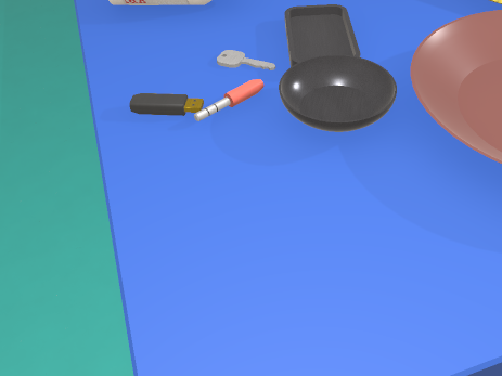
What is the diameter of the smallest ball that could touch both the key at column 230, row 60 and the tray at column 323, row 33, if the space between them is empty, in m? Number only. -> 0.012
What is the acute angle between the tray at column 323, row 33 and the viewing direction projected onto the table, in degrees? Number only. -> 3
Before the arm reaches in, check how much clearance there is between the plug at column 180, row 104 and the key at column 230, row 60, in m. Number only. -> 0.054
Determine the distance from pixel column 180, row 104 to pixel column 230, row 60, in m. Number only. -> 0.076
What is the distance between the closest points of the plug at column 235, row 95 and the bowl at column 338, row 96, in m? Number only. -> 0.021
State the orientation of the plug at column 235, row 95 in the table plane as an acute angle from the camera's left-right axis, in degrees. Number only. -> 41
